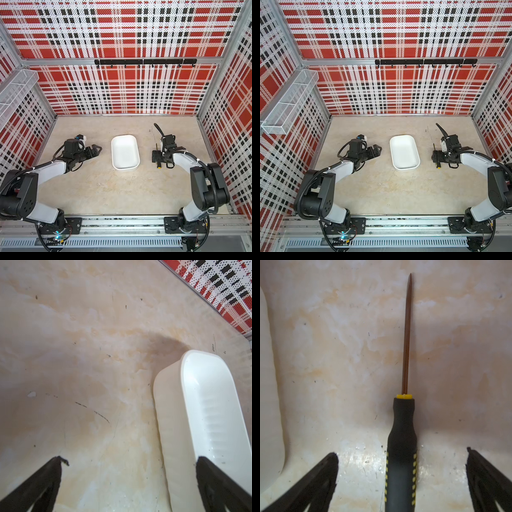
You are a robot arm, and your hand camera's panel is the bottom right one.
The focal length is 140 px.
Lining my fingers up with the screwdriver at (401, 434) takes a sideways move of 2 mm right.
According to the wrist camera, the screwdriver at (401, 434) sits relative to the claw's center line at 7 mm up.
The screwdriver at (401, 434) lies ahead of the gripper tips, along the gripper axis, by 17 mm.
